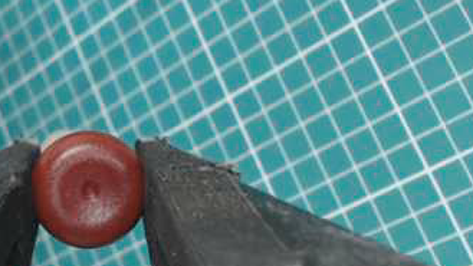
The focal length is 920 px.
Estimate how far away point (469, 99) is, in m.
0.264
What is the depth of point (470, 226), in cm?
26.5
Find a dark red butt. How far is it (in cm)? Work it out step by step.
Position in the image: (88, 189)
Edge pixels: (88, 131), (88, 248)
Size in pixels = 248 − 131 = 117 px
Physical size ≈ 1.9 cm
Depth = focal length × physical size / size in pixels = 920 × 1.9 / 117 = 14.9 cm
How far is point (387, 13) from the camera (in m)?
0.279
